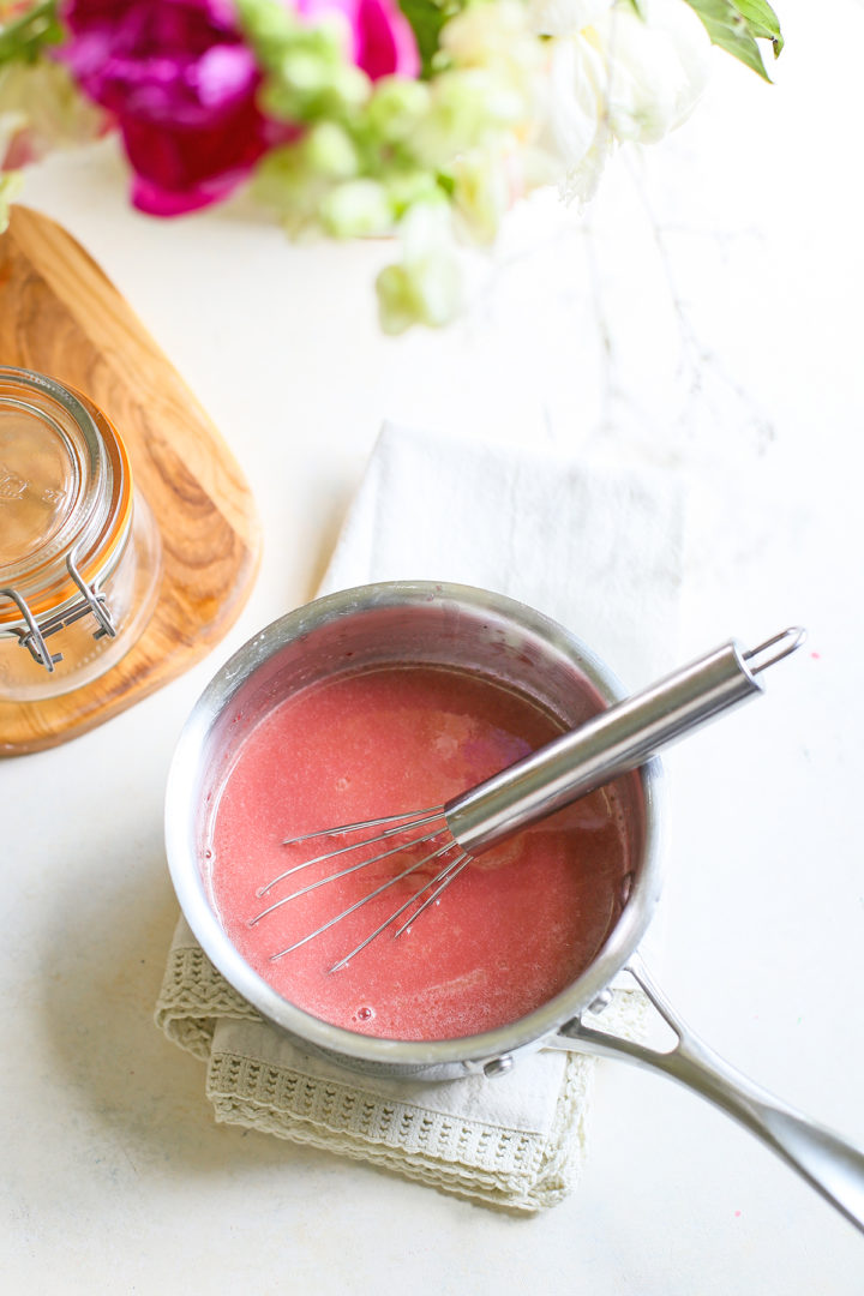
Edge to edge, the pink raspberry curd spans 0.137m.
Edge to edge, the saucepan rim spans 0.155m.
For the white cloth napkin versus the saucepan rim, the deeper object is the white cloth napkin.
